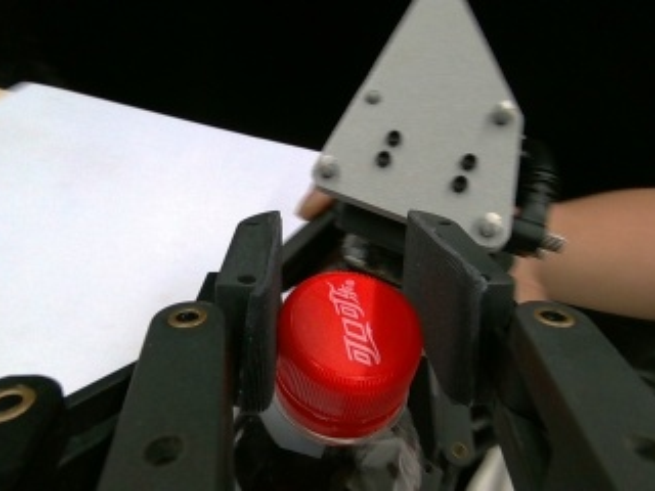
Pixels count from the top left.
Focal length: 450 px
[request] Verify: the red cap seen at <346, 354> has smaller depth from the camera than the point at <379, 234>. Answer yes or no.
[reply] Yes.
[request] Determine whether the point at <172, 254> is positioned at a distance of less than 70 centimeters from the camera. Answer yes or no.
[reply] Yes.
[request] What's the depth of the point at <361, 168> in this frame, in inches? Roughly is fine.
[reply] Somewhere near 5 inches.
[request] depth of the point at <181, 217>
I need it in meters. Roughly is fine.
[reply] It's about 0.41 meters away.
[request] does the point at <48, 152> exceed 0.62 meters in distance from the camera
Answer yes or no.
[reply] No.
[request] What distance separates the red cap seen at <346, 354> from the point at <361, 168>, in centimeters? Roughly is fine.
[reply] About 6 centimeters, straight-line.
